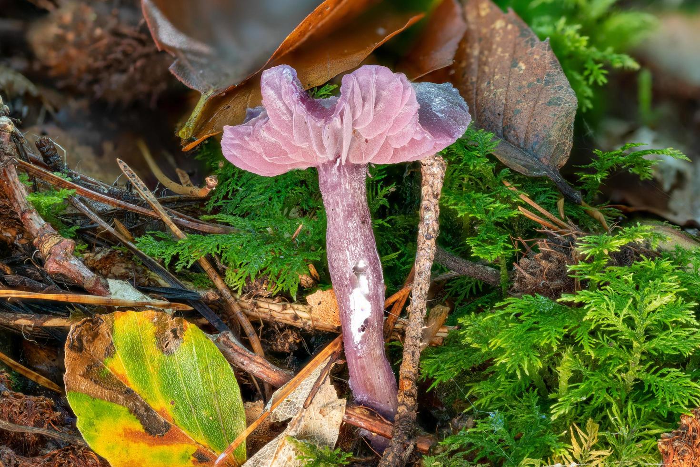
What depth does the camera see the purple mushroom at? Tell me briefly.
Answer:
Roughly 142 mm from the viewpoint.
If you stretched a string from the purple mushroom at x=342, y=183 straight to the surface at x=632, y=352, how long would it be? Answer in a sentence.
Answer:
They're about 59 mm apart.
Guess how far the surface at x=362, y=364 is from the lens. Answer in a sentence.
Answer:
I'd say 142 mm.
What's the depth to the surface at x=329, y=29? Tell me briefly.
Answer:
142 mm, roughly.
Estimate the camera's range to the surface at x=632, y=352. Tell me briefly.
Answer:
Looks like 128 mm.
